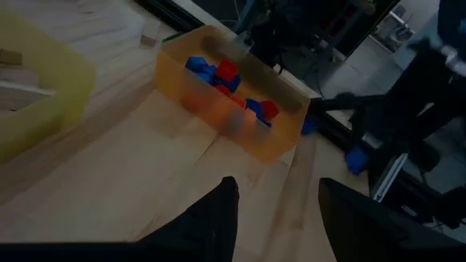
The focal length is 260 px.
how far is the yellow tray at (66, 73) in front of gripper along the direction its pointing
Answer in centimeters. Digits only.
20.8
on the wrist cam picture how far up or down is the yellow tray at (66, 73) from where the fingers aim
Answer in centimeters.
3.4 up
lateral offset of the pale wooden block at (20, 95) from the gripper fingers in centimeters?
25.4 left
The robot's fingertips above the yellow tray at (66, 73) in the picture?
no
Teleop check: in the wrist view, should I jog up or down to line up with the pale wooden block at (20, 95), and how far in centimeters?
1.5 up
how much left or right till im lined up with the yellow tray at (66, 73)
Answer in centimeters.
23.0 left
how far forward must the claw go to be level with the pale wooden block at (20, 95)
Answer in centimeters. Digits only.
16.7
